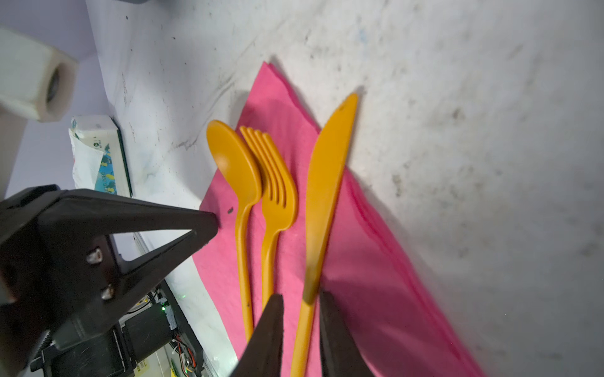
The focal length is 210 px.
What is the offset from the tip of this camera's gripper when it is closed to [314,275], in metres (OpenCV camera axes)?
(0.008, -0.012, -0.001)

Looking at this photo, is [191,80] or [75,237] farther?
[191,80]

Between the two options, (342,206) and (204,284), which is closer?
(342,206)

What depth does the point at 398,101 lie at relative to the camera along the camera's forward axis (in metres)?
0.061

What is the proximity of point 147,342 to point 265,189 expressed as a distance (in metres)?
0.369

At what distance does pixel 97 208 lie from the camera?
0.363ft

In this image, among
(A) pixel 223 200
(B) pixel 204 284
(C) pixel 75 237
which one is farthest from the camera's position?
(B) pixel 204 284

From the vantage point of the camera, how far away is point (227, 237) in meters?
0.153

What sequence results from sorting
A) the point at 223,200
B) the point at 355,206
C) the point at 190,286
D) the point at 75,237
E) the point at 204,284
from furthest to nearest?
the point at 190,286
the point at 204,284
the point at 223,200
the point at 75,237
the point at 355,206

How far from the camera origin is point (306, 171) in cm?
8.7

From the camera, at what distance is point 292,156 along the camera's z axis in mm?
91

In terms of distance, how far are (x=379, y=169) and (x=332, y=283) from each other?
2.00 inches

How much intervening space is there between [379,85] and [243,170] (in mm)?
67

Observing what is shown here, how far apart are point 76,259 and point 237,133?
0.095 meters

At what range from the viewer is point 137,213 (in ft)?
0.384

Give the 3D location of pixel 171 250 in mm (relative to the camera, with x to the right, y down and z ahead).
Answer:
(-80, 40, 134)

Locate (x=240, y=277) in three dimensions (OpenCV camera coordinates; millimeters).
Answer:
(-37, 57, 137)

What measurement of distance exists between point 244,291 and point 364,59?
139 mm

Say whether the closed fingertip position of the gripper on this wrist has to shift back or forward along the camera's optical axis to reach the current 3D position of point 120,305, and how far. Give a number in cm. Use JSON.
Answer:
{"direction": "forward", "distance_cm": 2.1}

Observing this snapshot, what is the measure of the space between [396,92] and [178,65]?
6.32 inches

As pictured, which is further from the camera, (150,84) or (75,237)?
(150,84)

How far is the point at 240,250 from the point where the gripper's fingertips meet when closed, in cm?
5.0

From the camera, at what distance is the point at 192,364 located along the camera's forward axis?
323 mm

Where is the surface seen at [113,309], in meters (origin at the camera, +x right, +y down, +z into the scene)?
(-0.099, 0.064, 0.113)

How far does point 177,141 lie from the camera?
0.191 meters

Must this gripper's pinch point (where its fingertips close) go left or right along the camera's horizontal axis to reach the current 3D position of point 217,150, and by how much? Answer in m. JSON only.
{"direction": "left", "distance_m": 0.040}

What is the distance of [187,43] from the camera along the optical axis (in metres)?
0.140
